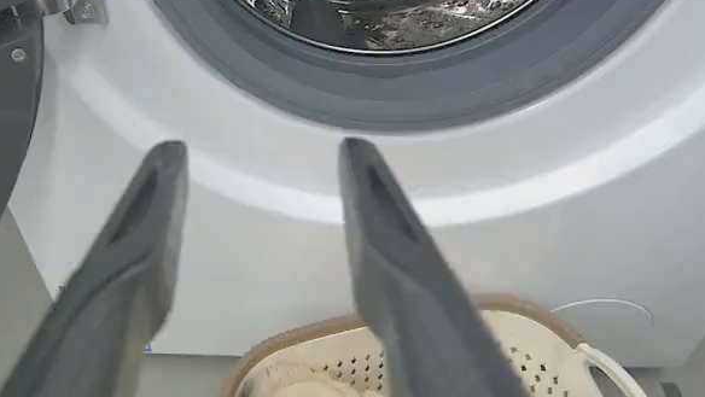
Checking: how far is the point at (635, 215) from my camera right now? (in cm) Answer in JSON. -> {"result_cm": 47.1}
At what distance from the camera does the point at (229, 82) appear? (in cm) Answer in JSON. -> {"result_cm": 40.0}
Check which of the point at (554, 57) and the point at (271, 193) is farther from the camera. Answer in JSON. -> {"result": "point at (271, 193)"}
Which of the point at (217, 334) and the point at (455, 45) is at the front, depth-wise? Answer in JSON. -> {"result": "point at (455, 45)"}
I need to know if the point at (386, 91) is closer than 30 centimeters to the camera. Answer in JSON. -> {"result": false}
